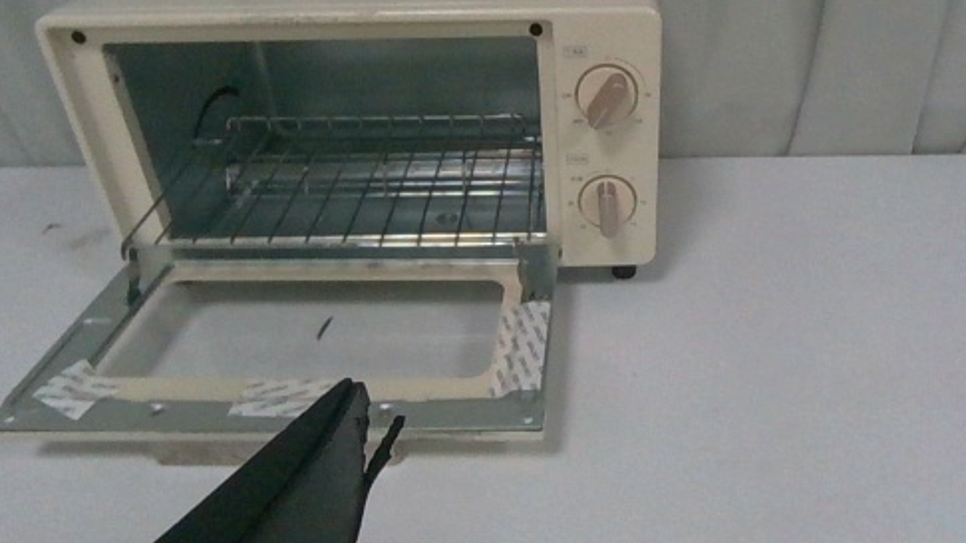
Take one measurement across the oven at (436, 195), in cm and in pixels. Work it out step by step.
Physical size ≈ 33.2 cm
Opposite edges: (106, 201), (654, 192)
Size in the image = √((654 − 106)² + (201 − 192)²) = 548 px
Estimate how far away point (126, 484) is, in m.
0.41
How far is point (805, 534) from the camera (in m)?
0.38
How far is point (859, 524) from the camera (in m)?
0.39
